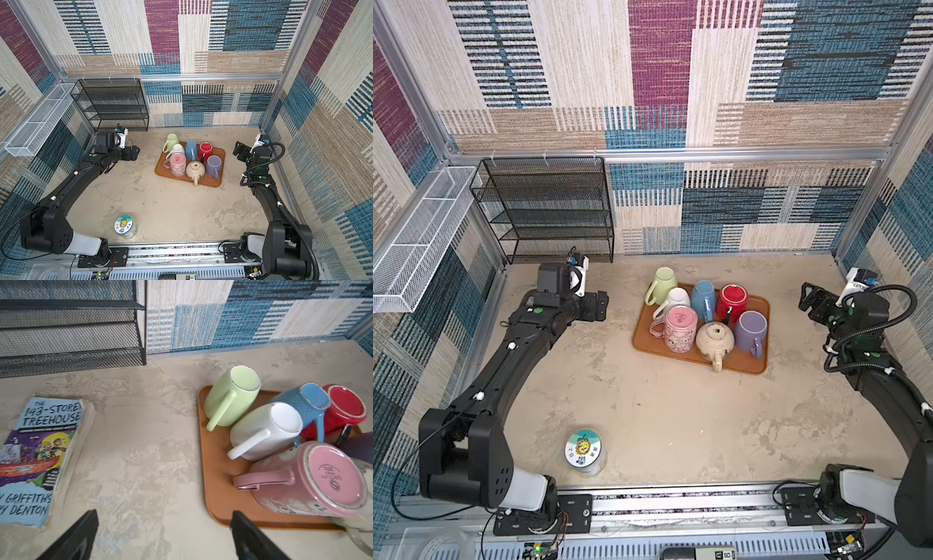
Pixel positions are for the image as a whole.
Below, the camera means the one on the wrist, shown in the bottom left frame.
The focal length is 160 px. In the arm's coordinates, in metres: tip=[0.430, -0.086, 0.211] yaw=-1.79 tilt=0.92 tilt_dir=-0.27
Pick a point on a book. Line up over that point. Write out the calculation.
Book: at (27, 461)
Spot straight below the gripper: (154, 500)
Offset right in the picture ≈ -0.209 m
Offset up in the picture ≈ 0.055 m
Picture right, in the arm's axes = (cos(yaw), sin(yaw)) = (cos(-1.79), sin(-1.79)) = (-0.217, -0.976)
Picture up, in the arm's axes = (-sin(yaw), cos(yaw)) = (0.976, -0.217)
Move = offset right × picture right + offset up × picture up = -0.209 × (-0.217, -0.976) + 0.055 × (0.976, -0.217) = (0.099, 0.192) m
Target = tip + move = (0.430, -0.086) + (0.099, 0.192) = (0.529, 0.106) m
Distance to move = √(0.099² + 0.192²) = 0.216 m
Lined up to begin with (within 0.02 m)? 0.216 ≥ 0.02, so no
